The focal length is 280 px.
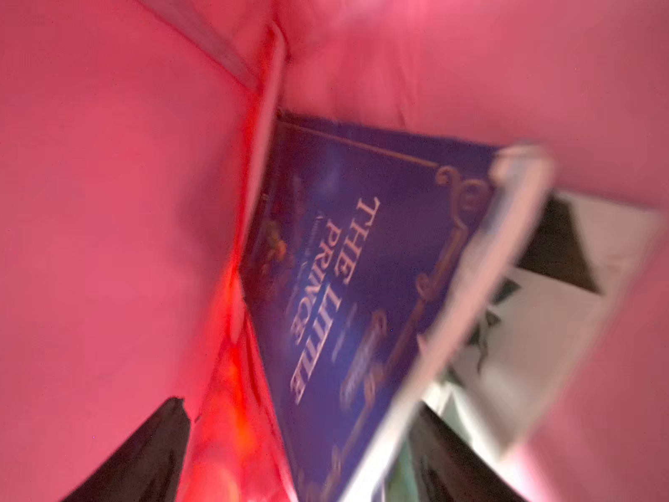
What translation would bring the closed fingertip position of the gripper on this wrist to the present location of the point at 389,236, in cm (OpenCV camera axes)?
(3.4, -5.6, 1.8)

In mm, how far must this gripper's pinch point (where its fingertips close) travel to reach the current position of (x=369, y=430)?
25

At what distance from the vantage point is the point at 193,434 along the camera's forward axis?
22.6 centimetres

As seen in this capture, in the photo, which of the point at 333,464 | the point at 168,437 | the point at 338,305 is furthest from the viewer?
the point at 338,305

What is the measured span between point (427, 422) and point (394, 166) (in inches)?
3.26

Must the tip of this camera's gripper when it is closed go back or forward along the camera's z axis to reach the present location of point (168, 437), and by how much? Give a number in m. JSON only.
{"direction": "back", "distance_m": 0.018}

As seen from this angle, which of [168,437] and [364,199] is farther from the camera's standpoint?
[364,199]

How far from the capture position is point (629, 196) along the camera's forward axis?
0.094m

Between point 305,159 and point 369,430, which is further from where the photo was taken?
point 305,159

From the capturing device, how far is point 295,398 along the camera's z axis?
12.9 centimetres

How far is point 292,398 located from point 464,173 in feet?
0.369

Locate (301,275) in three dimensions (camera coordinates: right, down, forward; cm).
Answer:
(-1.9, 1.3, 15.4)

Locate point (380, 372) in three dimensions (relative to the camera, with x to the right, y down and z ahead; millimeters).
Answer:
(14, 38, 98)

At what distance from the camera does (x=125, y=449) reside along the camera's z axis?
0.063 meters

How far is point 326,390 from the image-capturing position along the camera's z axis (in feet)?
0.377

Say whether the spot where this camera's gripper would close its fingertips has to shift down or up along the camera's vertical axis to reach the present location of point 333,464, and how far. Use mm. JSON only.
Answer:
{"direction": "down", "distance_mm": 22}

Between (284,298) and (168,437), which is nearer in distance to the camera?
(168,437)

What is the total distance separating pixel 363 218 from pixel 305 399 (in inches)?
3.09

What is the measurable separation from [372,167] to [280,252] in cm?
8.5

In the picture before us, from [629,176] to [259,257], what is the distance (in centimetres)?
18.6

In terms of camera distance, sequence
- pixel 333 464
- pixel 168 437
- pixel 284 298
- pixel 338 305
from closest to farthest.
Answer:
pixel 168 437, pixel 333 464, pixel 338 305, pixel 284 298

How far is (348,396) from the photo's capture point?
0.105m

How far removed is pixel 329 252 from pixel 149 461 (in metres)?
0.098

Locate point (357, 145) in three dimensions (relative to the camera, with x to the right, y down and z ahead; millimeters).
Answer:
(10, -47, 137)

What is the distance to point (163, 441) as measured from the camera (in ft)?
0.237

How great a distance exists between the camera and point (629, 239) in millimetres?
89

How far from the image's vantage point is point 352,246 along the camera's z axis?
128mm
